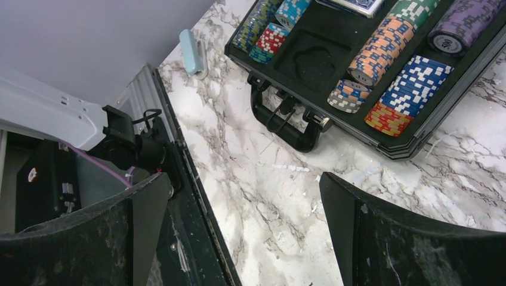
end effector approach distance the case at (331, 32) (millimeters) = 242
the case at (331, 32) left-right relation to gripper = right
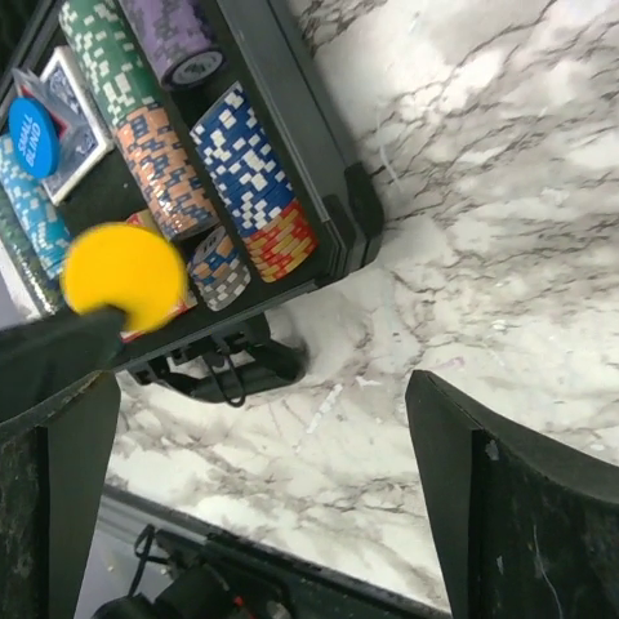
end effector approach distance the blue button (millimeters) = 227
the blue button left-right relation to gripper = left
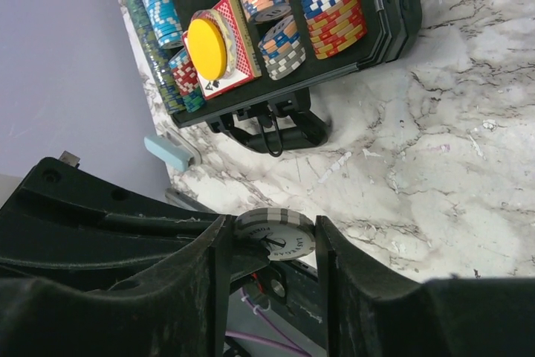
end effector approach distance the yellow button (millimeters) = 175
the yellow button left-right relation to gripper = left
